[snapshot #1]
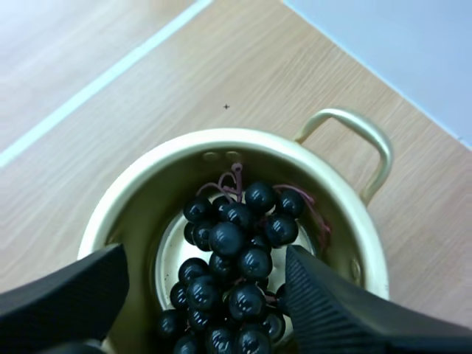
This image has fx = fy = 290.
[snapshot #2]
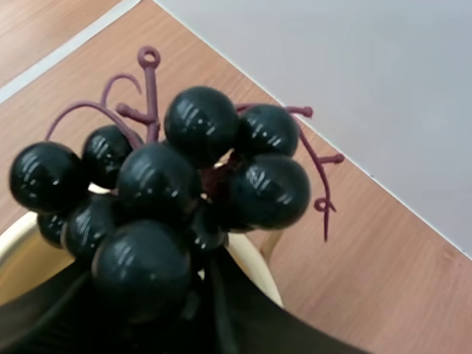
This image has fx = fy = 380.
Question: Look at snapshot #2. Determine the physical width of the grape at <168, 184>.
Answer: Around 2.1 cm.

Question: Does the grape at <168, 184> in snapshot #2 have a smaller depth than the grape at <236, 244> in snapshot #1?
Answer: Yes.

